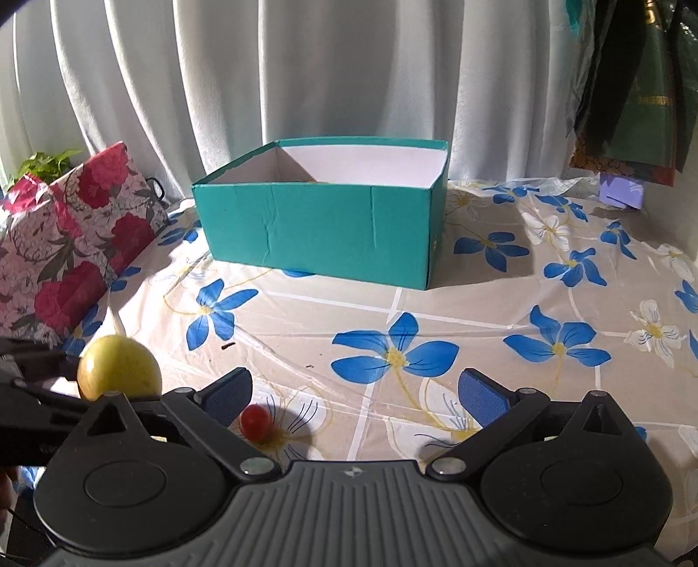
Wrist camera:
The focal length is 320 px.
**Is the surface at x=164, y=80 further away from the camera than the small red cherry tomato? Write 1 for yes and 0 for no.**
1

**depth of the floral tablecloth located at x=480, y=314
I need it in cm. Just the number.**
29.7

